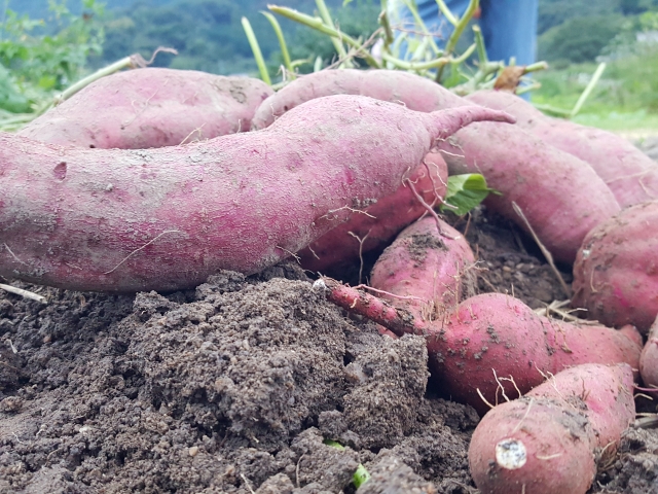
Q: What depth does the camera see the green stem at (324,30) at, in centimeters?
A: 48.9 centimeters
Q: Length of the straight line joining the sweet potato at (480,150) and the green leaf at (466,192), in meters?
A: 0.031 meters
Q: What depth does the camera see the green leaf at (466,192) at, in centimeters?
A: 40.1 centimeters
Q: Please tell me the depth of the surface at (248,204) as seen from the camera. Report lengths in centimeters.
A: 31.5 centimeters
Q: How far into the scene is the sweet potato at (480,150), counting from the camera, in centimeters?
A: 41.7 centimeters
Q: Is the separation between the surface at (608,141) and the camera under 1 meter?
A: Yes
